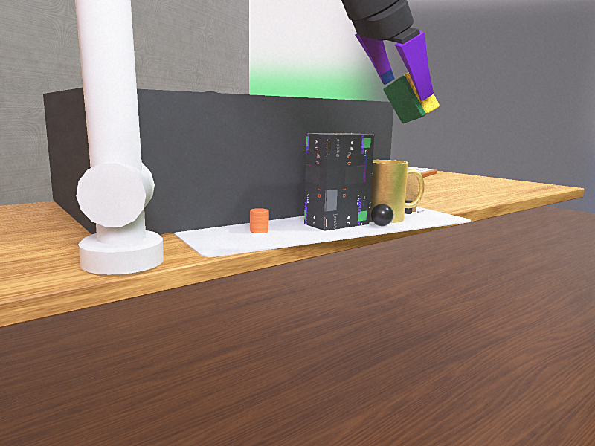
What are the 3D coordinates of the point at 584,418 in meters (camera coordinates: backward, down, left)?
(-1.405, 0.587, -0.861)

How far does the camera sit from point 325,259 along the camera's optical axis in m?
2.913

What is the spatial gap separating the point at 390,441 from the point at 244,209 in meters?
0.855

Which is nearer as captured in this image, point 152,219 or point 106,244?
point 106,244

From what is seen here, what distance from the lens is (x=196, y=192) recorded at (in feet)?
2.500

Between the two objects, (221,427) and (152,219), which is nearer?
(152,219)

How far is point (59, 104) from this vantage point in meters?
0.822

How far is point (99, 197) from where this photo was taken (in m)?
0.534

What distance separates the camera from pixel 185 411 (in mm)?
1398

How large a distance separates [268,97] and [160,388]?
1.102 meters

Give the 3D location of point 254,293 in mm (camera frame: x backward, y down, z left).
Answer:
(-2330, 353, 212)

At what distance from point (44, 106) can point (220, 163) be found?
445mm

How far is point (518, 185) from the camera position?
1.411 metres

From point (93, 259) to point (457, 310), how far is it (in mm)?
1944

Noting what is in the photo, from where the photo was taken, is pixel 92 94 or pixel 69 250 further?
pixel 69 250

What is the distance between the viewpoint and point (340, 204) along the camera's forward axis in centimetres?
79.2

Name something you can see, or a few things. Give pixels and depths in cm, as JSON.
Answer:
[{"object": "sponge", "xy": [408, 99], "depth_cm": 58.6}, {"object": "ball", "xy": [381, 215], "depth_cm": 80.7}, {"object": "cylinder", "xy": [259, 221], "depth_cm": 75.3}, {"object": "box", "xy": [338, 180], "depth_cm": 77.9}]

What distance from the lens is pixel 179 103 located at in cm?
71.7
